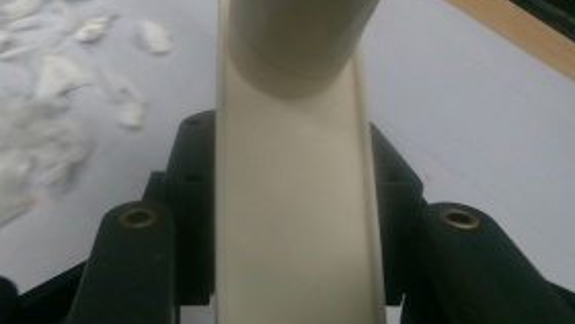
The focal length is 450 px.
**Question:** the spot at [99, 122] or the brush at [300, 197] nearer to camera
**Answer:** the brush at [300, 197]

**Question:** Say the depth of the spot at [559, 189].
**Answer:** about 29.3 centimeters

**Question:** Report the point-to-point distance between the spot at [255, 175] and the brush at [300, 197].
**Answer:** about 0.9 centimeters

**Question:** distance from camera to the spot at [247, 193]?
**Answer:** about 7.9 centimeters

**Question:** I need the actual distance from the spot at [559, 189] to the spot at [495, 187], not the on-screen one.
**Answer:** about 4.8 centimeters

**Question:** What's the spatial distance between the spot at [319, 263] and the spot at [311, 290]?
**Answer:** about 0.5 centimeters

